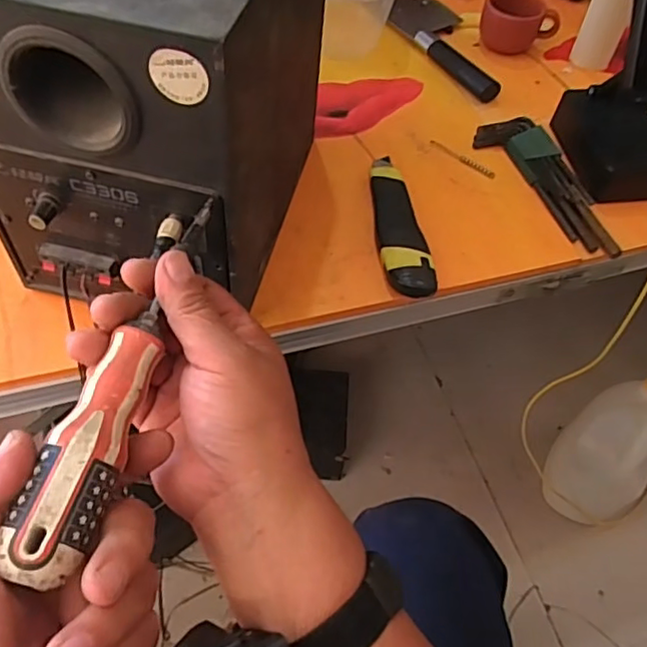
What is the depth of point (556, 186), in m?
0.528
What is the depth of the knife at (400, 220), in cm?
50.1
